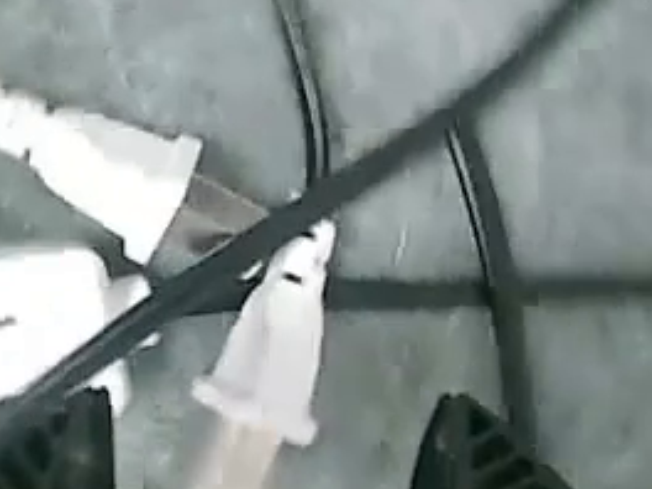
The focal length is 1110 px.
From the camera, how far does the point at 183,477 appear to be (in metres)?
0.192

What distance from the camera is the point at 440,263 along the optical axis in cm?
19.8

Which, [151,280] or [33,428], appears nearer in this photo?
[33,428]

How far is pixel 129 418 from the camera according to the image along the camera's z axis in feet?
0.618

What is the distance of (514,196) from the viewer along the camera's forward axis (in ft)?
0.656

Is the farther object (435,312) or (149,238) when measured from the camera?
(435,312)

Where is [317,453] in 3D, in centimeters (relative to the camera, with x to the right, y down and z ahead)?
(-0.2, 3.7, 19.7)

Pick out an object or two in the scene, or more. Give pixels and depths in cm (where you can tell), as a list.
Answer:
- small white two-prong plug (258,371): 17.9 cm
- black cord (413,142)

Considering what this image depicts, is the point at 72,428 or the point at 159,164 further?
the point at 159,164

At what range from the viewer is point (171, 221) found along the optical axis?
17.2cm

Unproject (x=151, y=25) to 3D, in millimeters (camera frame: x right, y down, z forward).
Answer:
(-28, -36, 181)

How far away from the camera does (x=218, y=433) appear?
0.183m

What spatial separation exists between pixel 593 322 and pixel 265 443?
67 mm

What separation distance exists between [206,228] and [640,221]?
78mm

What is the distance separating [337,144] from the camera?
191mm

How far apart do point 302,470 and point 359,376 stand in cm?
1.9

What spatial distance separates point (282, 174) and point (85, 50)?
39 millimetres

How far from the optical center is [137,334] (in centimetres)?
17.0
